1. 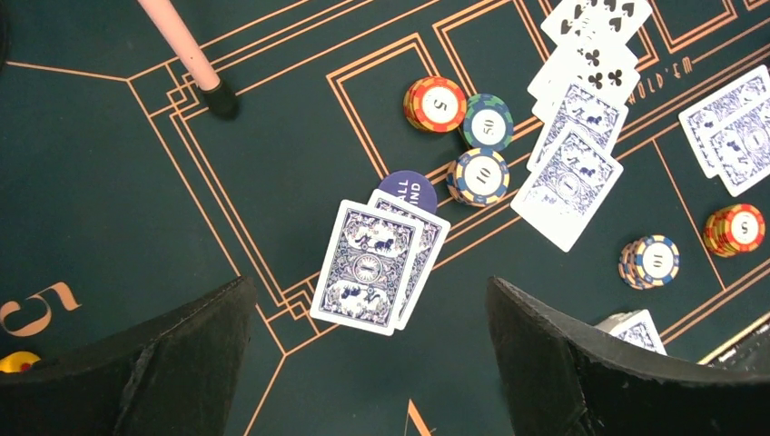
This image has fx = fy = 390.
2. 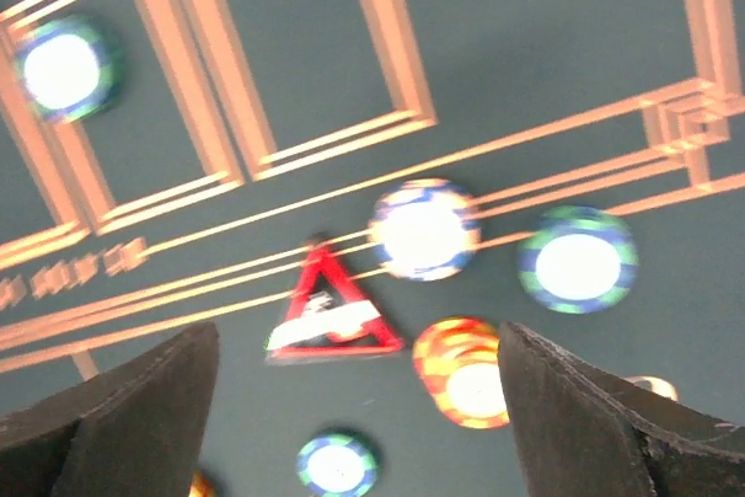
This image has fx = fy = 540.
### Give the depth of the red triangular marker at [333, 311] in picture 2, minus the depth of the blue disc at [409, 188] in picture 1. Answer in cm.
-4.0

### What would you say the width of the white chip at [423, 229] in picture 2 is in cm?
4.5

